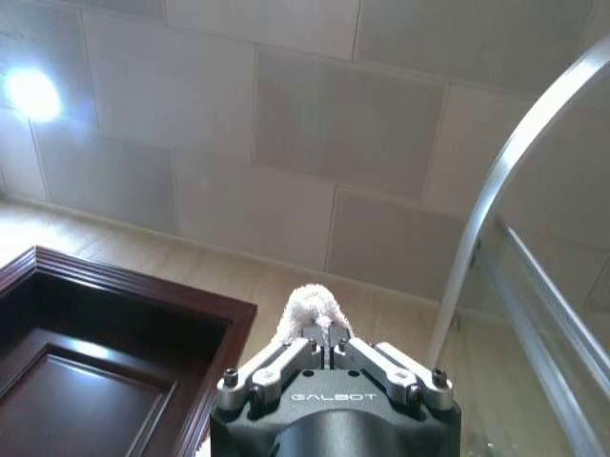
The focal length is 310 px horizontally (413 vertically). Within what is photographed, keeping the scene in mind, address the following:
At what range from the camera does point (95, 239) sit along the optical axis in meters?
1.169

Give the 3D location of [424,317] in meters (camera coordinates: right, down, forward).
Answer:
(0.381, 0.204, 1.006)

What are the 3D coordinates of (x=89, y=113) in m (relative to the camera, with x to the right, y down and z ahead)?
(-0.791, -0.327, 1.108)

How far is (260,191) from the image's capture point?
42.03 inches

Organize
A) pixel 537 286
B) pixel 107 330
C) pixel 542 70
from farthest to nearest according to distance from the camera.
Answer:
pixel 107 330
pixel 542 70
pixel 537 286

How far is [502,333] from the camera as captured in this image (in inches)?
22.88

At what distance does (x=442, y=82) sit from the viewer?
796 mm

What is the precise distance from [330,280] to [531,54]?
0.740 meters

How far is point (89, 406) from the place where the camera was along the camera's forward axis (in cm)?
82.9

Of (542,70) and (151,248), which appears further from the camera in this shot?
(151,248)

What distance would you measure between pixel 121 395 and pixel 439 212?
993 mm

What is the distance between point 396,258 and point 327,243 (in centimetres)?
23.1

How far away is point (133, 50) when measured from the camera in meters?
0.995

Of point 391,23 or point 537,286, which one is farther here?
point 391,23

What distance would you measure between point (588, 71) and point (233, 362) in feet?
2.830

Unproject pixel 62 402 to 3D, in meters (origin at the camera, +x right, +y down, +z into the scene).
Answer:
(-0.664, 0.342, 0.829)

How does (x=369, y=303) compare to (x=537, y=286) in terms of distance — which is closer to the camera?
(x=537, y=286)

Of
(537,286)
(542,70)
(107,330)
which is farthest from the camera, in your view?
(107,330)

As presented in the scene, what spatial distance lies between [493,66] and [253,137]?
0.683 metres

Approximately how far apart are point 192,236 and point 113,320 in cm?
33.9

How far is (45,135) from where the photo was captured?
1169 millimetres

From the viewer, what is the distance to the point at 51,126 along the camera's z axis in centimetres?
115.0

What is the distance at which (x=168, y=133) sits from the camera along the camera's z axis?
106.9 centimetres
